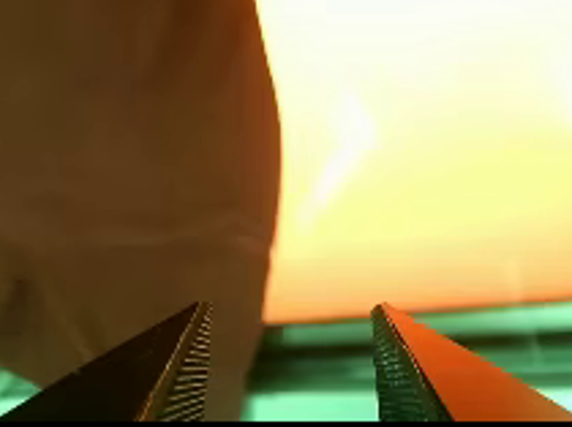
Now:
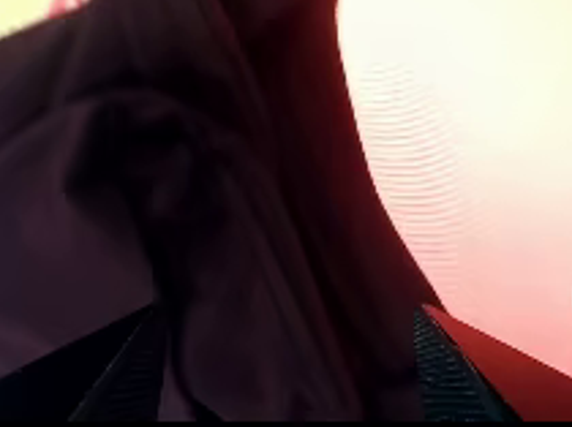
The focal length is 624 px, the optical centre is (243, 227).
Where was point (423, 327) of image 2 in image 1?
on the gripper
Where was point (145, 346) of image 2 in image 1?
on the gripper
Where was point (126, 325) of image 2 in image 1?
on the gripper
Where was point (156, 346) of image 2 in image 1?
on the gripper
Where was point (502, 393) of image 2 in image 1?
on the gripper
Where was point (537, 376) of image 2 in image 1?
on the gripper
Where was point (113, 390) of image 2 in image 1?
on the gripper
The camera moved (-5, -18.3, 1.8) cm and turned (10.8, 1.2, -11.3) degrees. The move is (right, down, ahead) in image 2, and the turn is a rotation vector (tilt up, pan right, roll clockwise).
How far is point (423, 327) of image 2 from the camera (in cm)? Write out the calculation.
Same point in image 1: it moves with the camera, so can't triangulate
Depth ≈ 16.7 cm
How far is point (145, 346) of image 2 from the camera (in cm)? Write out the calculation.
Same point in image 1: it moves with the camera, so can't triangulate
Depth ≈ 14.7 cm
